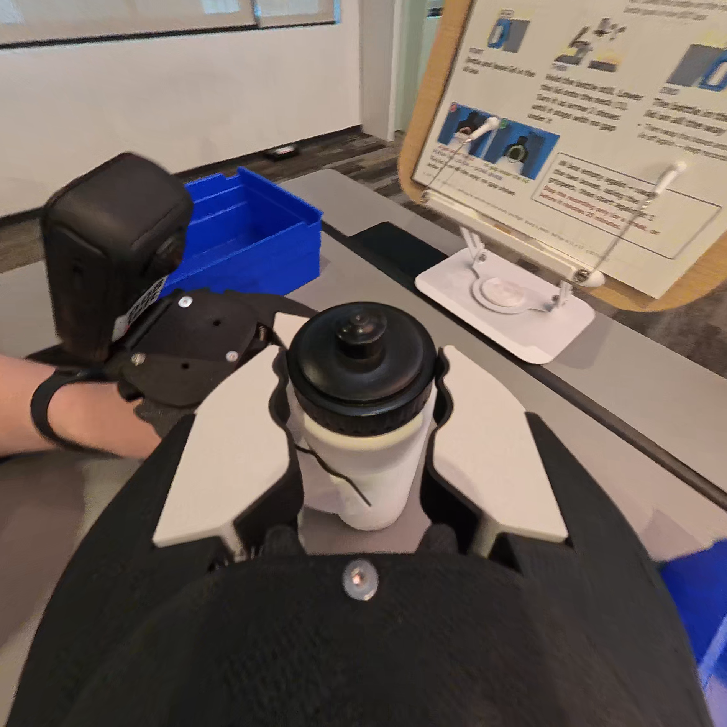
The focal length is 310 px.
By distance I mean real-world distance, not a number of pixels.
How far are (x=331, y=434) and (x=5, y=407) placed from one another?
0.931ft

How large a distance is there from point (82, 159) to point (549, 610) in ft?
9.909

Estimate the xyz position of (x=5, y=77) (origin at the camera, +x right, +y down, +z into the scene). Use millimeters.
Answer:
(-1905, -1525, 1651)

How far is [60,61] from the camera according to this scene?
1738mm

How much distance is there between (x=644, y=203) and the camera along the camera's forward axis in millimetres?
245

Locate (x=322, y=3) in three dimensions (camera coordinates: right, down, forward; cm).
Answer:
(-32.0, -279.7, 239.7)

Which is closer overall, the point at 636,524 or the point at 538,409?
the point at 636,524

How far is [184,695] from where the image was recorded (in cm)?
3.9

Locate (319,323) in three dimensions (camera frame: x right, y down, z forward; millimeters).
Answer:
(-20, -18, 139)

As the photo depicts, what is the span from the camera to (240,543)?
2.52 inches

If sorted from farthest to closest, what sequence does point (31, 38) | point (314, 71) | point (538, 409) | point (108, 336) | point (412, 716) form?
point (314, 71) → point (31, 38) → point (538, 409) → point (108, 336) → point (412, 716)

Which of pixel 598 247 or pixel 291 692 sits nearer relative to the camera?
pixel 291 692

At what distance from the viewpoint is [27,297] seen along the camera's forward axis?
0.463m

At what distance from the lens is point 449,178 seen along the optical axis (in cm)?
34.9

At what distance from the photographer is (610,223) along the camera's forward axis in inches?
10.32

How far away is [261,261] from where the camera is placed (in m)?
0.391

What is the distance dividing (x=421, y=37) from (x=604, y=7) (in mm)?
3460

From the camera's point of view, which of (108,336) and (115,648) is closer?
(115,648)

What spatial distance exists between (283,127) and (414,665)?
3.429m

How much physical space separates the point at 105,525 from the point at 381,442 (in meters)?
0.090

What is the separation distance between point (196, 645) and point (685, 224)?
358mm

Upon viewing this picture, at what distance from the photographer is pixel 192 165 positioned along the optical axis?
7.905 feet

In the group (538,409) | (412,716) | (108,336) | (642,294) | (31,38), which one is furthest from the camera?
(31,38)
